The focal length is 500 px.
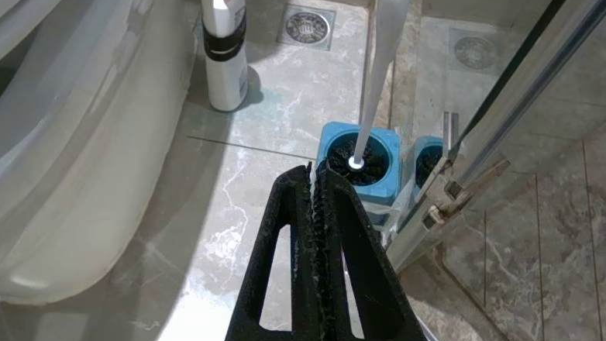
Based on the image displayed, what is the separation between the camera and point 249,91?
82.7 cm

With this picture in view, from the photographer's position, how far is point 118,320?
2.070ft

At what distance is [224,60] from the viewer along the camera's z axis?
0.701m

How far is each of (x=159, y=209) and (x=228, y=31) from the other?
0.270 metres

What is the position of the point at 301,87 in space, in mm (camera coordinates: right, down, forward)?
(-9, -139, 848)

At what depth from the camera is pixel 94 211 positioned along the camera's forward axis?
1.942 ft

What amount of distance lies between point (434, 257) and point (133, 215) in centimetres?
42.7

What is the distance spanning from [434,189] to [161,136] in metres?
0.423

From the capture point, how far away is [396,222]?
598mm

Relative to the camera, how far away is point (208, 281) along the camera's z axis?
0.672 metres

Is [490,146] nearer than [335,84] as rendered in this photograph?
Yes

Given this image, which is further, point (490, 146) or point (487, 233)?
point (487, 233)

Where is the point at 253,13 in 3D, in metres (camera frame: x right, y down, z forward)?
(-0.096, -0.282, 0.910)

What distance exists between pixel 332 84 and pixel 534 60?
0.559 metres

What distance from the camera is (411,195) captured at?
21.57 inches

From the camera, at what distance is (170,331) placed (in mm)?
633

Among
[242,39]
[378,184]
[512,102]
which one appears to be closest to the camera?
[512,102]

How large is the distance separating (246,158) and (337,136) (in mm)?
193

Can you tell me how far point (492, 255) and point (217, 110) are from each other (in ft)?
1.537

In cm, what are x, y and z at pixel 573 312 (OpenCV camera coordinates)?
(35.9, 19.0, 68.4)

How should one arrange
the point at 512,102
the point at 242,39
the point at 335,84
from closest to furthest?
the point at 512,102 < the point at 242,39 < the point at 335,84

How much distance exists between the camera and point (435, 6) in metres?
0.897
